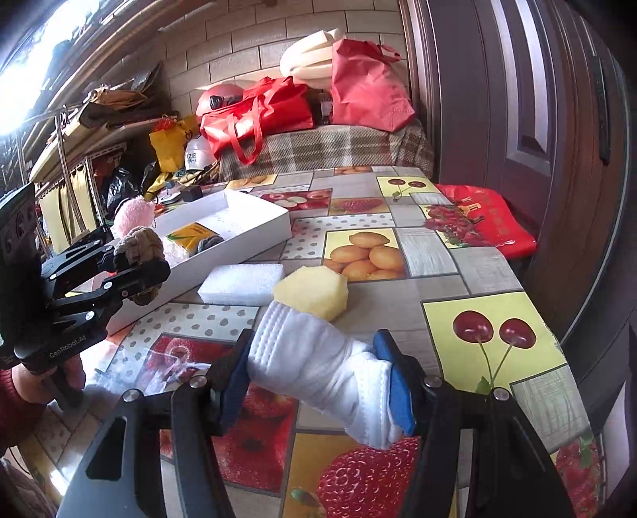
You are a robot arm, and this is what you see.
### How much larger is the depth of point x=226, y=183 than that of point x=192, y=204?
22.1 centimeters

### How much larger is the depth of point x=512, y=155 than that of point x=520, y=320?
28.8 centimeters

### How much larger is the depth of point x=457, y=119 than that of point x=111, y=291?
43.2 centimeters

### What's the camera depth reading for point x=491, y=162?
57.6 centimeters

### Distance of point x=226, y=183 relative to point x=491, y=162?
83.3 centimeters

